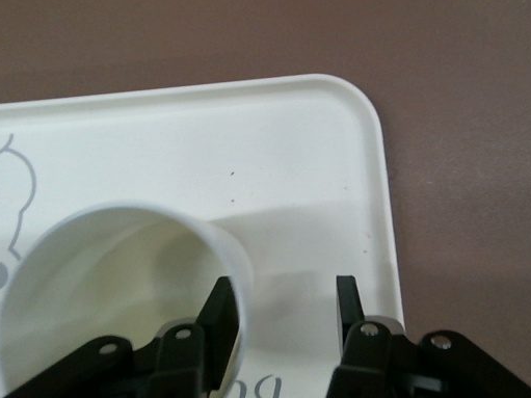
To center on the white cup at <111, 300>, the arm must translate left.
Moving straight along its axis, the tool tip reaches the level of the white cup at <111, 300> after 0.017 m.
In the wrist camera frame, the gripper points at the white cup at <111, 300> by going down.
